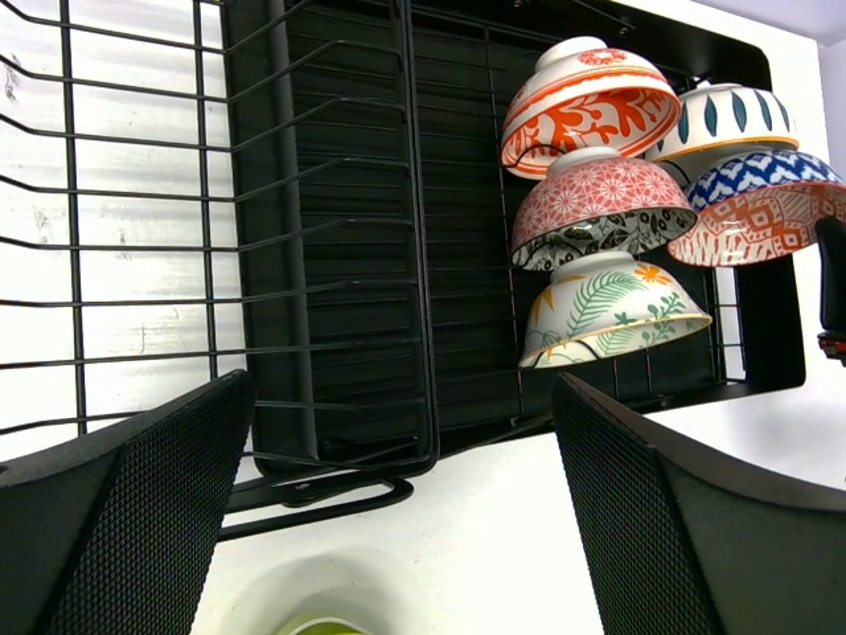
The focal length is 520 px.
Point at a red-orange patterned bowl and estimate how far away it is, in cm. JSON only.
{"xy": [600, 201], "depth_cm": 28.6}
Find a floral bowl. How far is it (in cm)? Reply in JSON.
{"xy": [610, 304], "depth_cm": 28.9}
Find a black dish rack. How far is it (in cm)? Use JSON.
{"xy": [386, 304], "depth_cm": 35.0}
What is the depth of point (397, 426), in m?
0.348
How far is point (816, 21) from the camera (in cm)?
62.8
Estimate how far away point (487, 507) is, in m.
0.406
